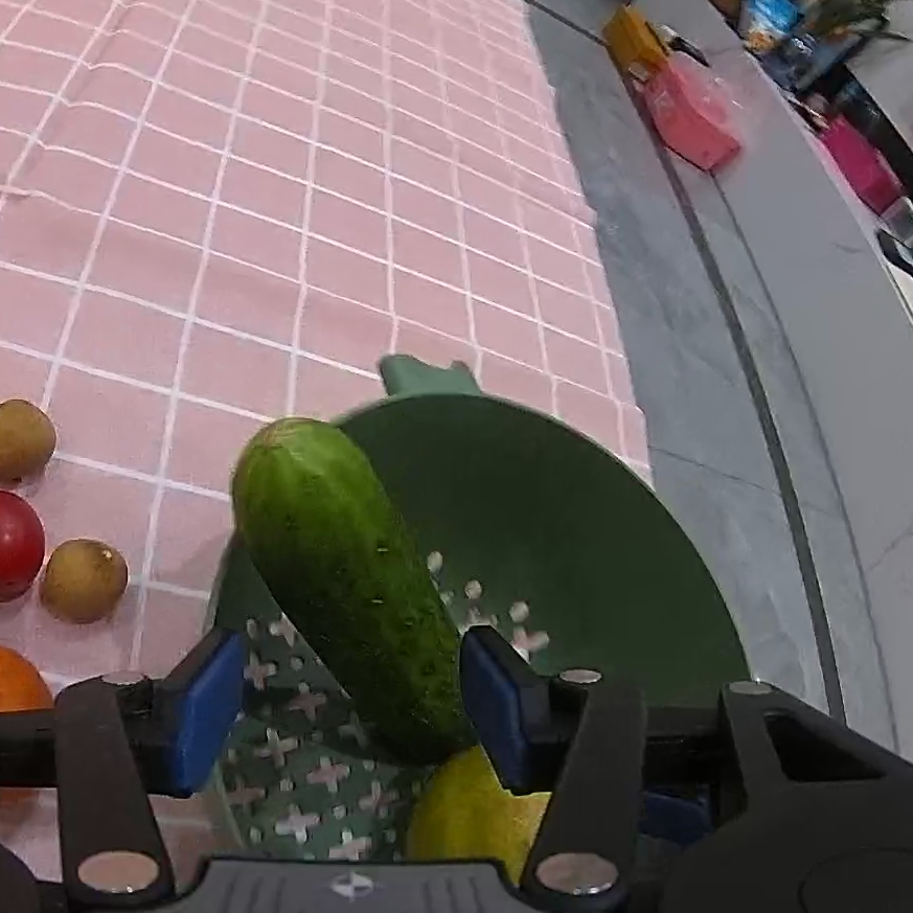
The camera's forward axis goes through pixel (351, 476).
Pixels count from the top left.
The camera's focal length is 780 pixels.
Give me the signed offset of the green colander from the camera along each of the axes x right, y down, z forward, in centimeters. 7.2, 3.1, 28.6
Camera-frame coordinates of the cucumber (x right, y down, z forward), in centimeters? -0.5, 1.9, 16.4
